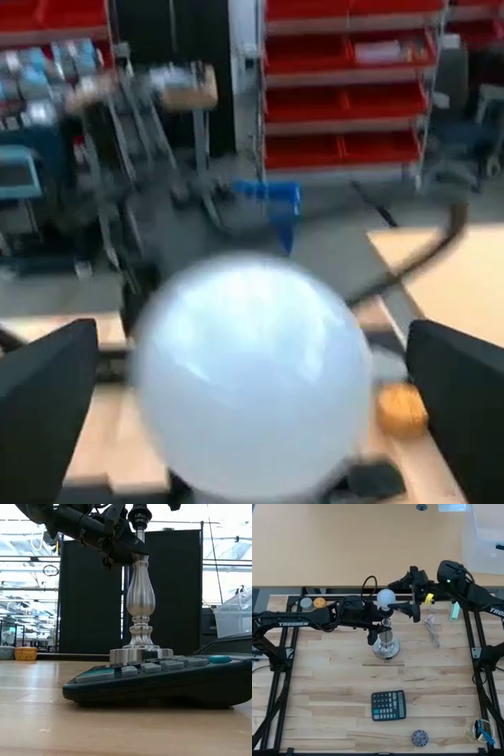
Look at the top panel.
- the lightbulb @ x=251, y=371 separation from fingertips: 0.3 inches
